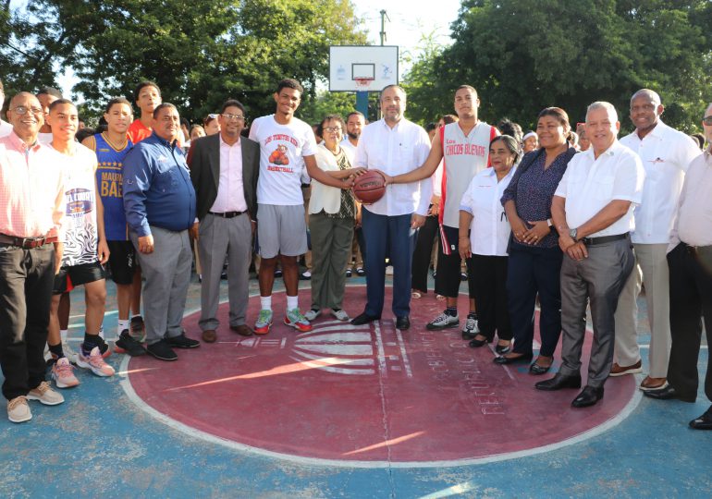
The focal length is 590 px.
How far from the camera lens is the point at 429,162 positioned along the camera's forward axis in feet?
18.6

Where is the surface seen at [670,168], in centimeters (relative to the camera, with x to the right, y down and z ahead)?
(220, -57, 415)

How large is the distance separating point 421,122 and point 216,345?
25.6 metres

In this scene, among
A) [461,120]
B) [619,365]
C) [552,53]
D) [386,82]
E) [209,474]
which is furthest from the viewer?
[552,53]

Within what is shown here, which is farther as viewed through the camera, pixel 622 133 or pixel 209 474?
pixel 622 133

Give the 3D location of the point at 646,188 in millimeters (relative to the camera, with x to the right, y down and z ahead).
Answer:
(2066, -437, 4211)

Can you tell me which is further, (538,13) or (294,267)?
(538,13)

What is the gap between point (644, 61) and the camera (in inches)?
858

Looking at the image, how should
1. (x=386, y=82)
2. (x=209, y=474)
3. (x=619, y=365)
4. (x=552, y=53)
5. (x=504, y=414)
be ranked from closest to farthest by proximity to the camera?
(x=209, y=474)
(x=504, y=414)
(x=619, y=365)
(x=386, y=82)
(x=552, y=53)

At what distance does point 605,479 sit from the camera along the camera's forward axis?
310 cm

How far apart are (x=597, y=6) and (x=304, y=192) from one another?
19166mm

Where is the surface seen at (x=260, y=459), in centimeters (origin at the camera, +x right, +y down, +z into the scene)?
(-53, 116, 327)

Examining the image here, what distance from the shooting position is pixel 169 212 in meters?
4.88

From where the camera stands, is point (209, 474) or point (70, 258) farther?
point (70, 258)

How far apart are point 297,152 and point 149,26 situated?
68.4 feet

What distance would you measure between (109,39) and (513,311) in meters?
22.5

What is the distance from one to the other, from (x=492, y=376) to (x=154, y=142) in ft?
10.8

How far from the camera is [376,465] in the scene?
3.22 m

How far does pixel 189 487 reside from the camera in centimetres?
299

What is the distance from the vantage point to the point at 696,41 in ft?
73.4

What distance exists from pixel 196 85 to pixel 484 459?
77.1 feet

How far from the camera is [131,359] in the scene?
4.96 m

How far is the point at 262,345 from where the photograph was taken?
5312 mm
